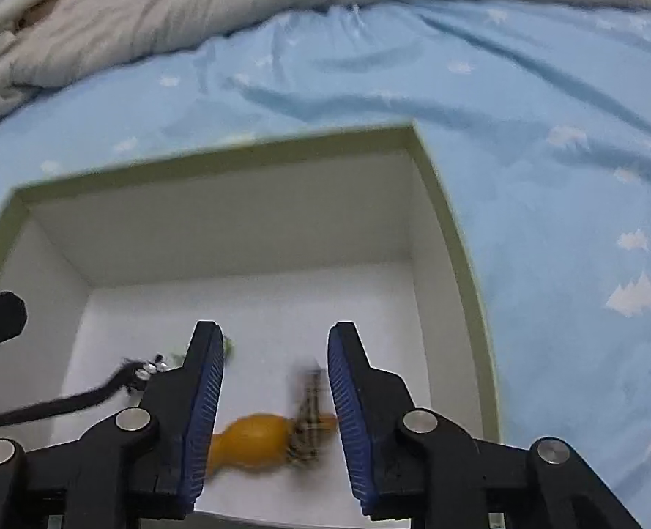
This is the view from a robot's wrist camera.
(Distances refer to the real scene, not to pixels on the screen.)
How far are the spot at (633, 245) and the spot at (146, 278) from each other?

0.346 metres

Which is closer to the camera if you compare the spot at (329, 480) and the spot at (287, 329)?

the spot at (329, 480)

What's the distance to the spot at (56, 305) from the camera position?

0.266 metres

